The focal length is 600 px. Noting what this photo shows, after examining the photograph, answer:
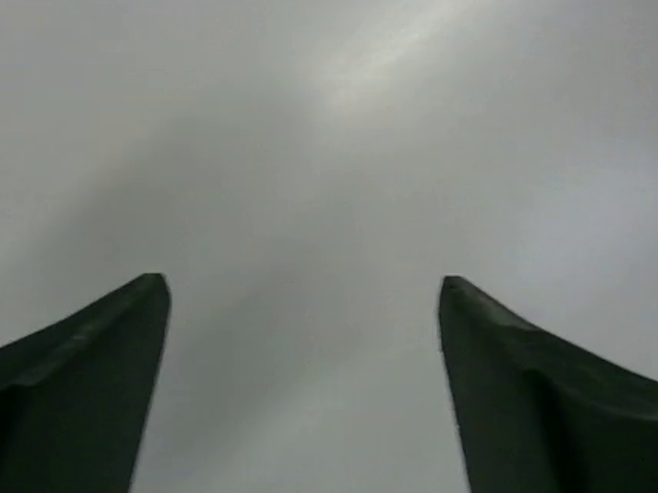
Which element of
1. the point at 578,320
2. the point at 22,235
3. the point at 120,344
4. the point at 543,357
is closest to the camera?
the point at 543,357

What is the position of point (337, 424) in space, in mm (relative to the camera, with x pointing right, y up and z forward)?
(4, -94, 320)

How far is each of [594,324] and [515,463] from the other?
0.25 m

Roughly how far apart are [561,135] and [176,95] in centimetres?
19.0

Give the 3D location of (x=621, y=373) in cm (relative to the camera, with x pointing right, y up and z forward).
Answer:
(4.1, -1.8, 8.5)

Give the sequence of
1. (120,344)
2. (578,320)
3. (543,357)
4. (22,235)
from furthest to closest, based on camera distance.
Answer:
(578,320)
(22,235)
(120,344)
(543,357)

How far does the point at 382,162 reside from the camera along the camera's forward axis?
0.29 m

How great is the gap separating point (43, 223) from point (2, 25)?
3.64 inches

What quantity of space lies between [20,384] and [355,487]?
27.7 centimetres

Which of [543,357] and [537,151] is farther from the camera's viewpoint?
[537,151]

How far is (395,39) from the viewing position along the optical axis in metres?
0.28

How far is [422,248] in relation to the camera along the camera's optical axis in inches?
11.99

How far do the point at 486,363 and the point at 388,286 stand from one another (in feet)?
0.65

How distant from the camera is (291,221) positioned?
29.6 cm

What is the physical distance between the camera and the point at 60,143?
0.914 ft

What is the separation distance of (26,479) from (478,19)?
271 millimetres

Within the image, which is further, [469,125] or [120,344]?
[469,125]

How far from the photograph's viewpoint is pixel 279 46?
27.8 cm

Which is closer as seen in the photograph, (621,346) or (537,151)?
(537,151)

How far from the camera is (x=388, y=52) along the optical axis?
0.28 m

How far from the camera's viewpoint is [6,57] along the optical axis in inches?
10.57

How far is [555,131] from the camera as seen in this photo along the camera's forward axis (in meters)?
0.30

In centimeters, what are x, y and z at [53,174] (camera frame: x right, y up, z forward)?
(-13.1, 3.4, 28.1)
